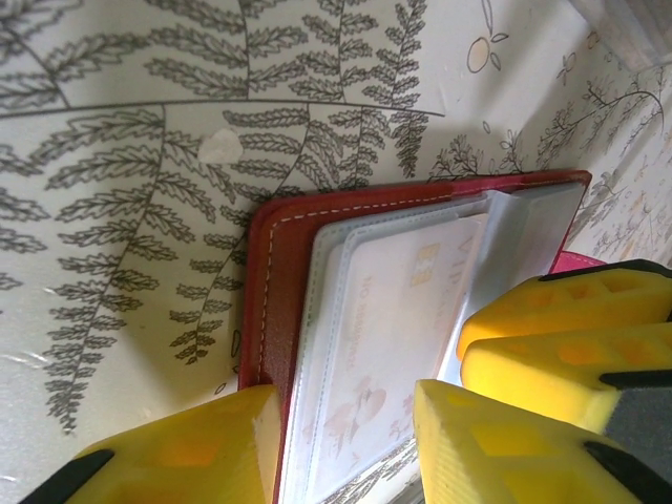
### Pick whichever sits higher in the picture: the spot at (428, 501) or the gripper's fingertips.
The gripper's fingertips

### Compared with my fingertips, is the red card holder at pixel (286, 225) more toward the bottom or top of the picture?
Top

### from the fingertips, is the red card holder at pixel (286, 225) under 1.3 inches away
No

